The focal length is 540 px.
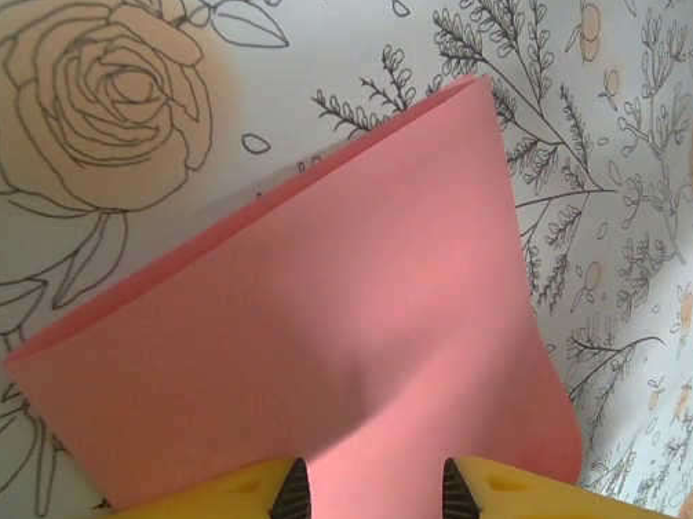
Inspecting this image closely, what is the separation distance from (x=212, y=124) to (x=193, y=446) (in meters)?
0.05

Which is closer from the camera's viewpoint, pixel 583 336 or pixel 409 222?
pixel 409 222

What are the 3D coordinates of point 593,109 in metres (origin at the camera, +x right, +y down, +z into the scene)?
(0.066, -0.040, 0.143)

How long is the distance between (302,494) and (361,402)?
0.02 meters

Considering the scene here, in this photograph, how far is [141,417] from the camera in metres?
0.07

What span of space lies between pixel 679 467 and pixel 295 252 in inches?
10.25

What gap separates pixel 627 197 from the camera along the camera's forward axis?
165mm

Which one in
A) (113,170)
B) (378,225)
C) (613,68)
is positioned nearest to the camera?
(113,170)

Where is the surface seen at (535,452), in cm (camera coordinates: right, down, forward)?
(5.3, 5.5, 14.7)

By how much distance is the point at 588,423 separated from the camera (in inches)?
6.78

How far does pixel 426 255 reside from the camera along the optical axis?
4.12 inches

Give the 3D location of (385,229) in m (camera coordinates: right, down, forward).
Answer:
(0.007, -0.005, 0.097)

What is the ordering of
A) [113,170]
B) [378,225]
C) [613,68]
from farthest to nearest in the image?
1. [613,68]
2. [378,225]
3. [113,170]

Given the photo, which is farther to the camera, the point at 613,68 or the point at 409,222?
the point at 613,68

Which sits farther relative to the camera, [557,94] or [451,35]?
[557,94]

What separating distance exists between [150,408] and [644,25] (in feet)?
0.55

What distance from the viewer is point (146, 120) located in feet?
0.23

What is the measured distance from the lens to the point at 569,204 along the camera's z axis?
0.468 ft

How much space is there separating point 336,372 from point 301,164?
0.04 m

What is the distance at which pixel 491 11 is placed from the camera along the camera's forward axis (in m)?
0.11

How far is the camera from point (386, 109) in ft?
0.32

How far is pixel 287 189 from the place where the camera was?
0.08m
